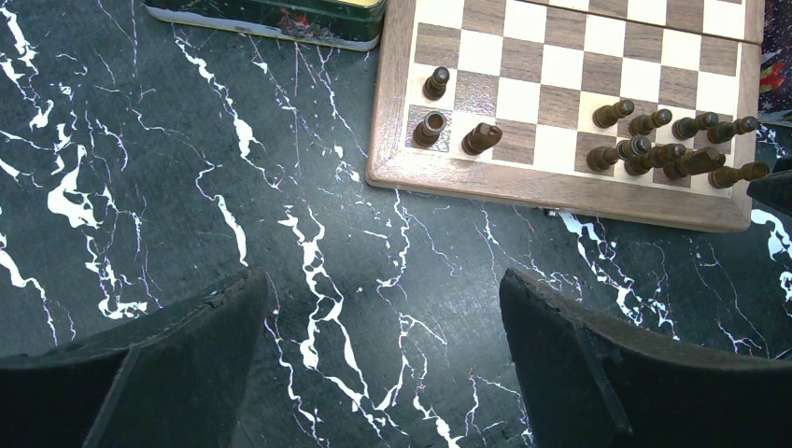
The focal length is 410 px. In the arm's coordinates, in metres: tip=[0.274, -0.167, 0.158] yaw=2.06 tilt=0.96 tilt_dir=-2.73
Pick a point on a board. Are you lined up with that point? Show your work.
Board: at (545, 63)
Going straight down, the gripper lands at: (362, 268)
Offset right in the picture ≈ 0.129 m
Offset up in the picture ≈ 0.146 m
Picture right, in the arm's axes = (cos(yaw), sin(yaw)) = (cos(2.06), sin(2.06)) = (-0.470, 0.883)
Picture up, in the arm's axes = (-sin(yaw), cos(yaw)) = (-0.883, -0.470)
Move = offset right × picture right + offset up × picture up = 0.129 × (-0.470, 0.883) + 0.146 × (-0.883, -0.470) = (-0.190, 0.045) m
Goal = tip + move = (0.274, -0.167) + (-0.190, 0.045) = (0.084, -0.122) m
Distance to move = √((-0.190)² + 0.045²) = 0.195 m
Lined up (within 0.02 m)? 0.195 ≥ 0.02, so no
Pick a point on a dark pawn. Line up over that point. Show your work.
Dark pawn: at (727, 130)
Going straight down, the gripper lands at: (362, 268)
Offset right in the picture ≈ 0.256 m
Offset up in the picture ≈ 0.098 m
Picture right, in the arm's axes = (cos(yaw), sin(yaw)) = (cos(2.06), sin(2.06)) = (-0.470, 0.883)
Picture up, in the arm's axes = (-sin(yaw), cos(yaw)) = (-0.883, -0.470)
Move = offset right × picture right + offset up × picture up = 0.256 × (-0.470, 0.883) + 0.098 × (-0.883, -0.470) = (-0.207, 0.180) m
Goal = tip + move = (0.274, -0.167) + (-0.207, 0.180) = (0.067, 0.013) m
Distance to move = √((-0.207)² + 0.180²) = 0.274 m
Lined up before the move (within 0.02 m)? 0.274 ≥ 0.02, so no
